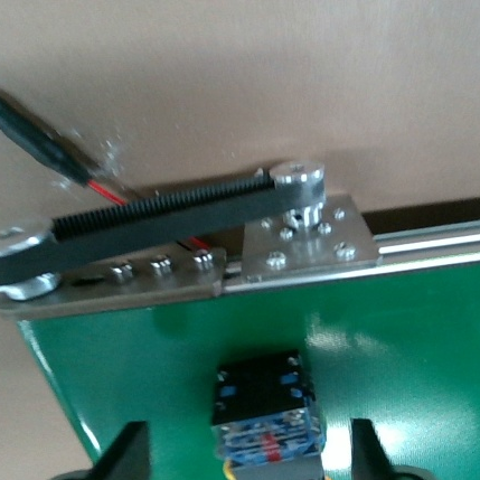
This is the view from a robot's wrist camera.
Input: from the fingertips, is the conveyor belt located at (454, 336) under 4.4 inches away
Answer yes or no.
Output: Yes
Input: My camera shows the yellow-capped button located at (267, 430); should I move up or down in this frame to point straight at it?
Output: The answer is up.
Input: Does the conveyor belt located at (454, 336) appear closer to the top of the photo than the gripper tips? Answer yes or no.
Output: Yes.
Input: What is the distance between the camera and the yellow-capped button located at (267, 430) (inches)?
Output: It's about 5.7 inches away.
